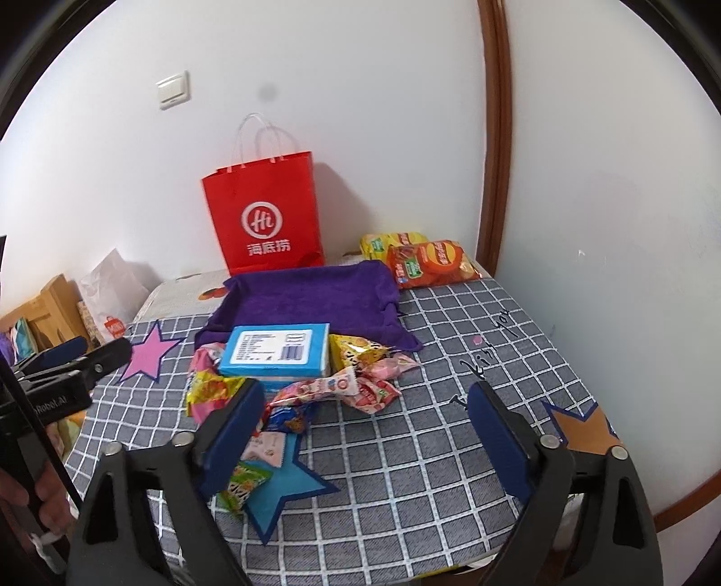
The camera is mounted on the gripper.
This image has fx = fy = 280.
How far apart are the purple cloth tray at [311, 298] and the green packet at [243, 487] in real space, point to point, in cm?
38.9 centimeters
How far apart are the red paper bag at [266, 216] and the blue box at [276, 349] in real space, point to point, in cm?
30.3 centimeters
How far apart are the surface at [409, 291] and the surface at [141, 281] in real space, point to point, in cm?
80.3 centimeters
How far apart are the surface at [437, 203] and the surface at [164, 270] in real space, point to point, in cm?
81.4 centimeters
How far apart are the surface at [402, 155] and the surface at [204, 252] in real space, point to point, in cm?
58.5 centimeters
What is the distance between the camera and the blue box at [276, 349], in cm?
37.1 centimeters
